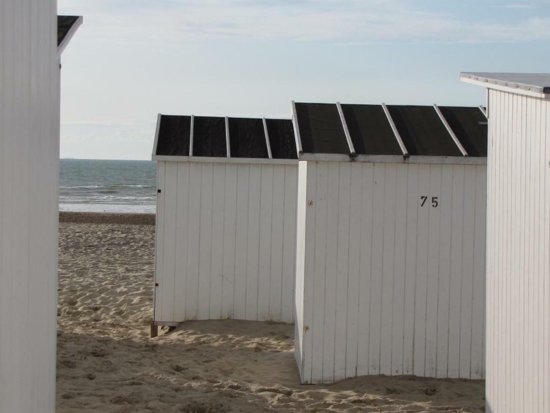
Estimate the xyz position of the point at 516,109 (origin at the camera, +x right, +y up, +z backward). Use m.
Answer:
(1.49, 0.60, -4.24)

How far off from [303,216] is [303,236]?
0.20 m

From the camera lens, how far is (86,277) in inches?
483

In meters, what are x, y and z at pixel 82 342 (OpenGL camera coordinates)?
(-2.29, -1.62, -8.16)

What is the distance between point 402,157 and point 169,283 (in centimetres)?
385

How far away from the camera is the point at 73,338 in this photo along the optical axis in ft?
27.3

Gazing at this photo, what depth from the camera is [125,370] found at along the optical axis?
7016 mm

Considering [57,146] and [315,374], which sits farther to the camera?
[315,374]

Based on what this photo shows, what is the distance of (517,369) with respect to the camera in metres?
4.20

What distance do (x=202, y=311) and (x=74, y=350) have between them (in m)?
1.90

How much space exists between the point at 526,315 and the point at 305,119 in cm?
375

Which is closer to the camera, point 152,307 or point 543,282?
point 543,282

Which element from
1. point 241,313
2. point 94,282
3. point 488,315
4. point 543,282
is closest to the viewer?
point 543,282

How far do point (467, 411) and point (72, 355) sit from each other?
4246 millimetres

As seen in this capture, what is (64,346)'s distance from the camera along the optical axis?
7943 millimetres

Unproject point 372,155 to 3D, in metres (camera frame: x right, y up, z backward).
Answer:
(0.93, 0.49, -6.58)

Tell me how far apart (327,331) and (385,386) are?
2.47ft

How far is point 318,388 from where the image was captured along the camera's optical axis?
21.3 ft

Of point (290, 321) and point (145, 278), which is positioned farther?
point (145, 278)

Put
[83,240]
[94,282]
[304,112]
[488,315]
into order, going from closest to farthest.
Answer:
[488,315], [304,112], [94,282], [83,240]

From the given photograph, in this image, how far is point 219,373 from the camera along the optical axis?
7.01m

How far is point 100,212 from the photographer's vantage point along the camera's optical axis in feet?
101

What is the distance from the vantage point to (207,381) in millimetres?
6653
